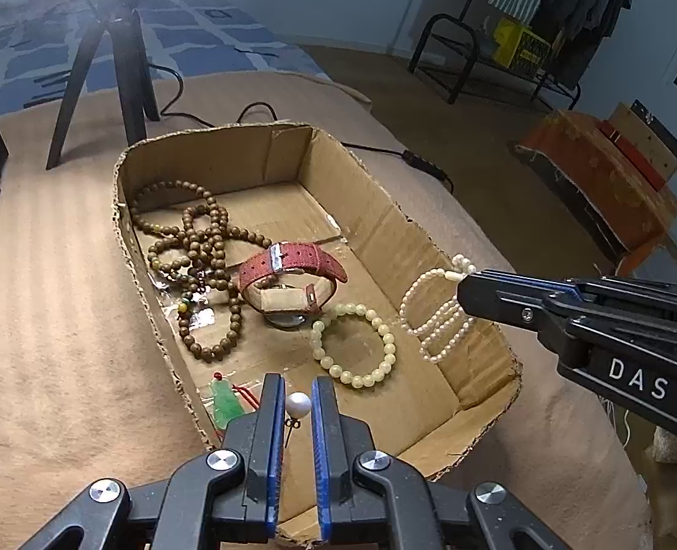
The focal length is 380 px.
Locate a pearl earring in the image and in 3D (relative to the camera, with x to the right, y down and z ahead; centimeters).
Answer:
(297, 406), at (-1.5, 5.0, 13.7)

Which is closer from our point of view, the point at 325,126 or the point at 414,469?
the point at 414,469

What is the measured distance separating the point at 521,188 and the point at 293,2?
1270mm

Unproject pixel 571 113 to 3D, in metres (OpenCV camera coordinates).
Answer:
(1.053, -0.718, 1.341)

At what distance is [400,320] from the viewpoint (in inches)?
10.80

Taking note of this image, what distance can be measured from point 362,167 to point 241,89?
265mm

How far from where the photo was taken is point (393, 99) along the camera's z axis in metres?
1.438

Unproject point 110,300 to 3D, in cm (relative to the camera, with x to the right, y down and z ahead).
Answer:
(-15.0, 1.6, 21.8)

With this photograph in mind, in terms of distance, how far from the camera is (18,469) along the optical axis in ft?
0.432

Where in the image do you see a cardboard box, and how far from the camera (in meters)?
[423,246], 0.258 meters

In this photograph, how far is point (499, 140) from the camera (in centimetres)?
155.7

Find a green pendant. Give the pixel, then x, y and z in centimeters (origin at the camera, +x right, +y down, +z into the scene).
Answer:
[229,404], at (-5.9, 7.1, 19.2)

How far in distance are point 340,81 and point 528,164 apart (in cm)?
87.4

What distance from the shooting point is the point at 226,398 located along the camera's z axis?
19.4cm

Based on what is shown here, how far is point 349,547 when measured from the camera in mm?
174

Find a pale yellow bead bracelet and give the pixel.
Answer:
[355, 346]

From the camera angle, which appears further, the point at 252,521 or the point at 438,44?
the point at 438,44

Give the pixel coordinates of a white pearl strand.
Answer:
[435, 308]

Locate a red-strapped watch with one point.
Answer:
(287, 278)

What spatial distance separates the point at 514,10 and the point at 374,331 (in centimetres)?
203.8

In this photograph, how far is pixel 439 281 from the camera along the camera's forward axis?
0.825 feet

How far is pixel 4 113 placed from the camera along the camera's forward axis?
1.030 ft

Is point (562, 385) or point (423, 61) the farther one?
point (423, 61)
